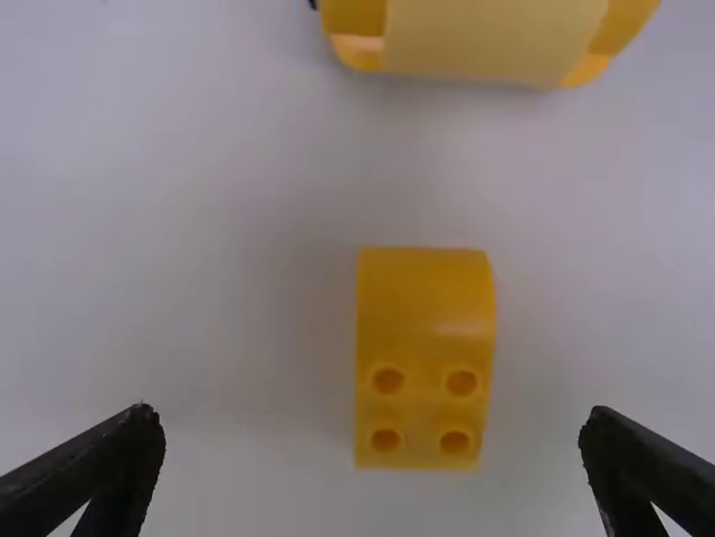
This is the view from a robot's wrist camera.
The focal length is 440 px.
| point (219, 358) z distance from camera | 0.123 m |
| camera range to point (344, 116) | 0.102 m |
| distance camera to point (82, 342) | 0.123 m |
| distance camera to point (174, 507) | 0.142 m |
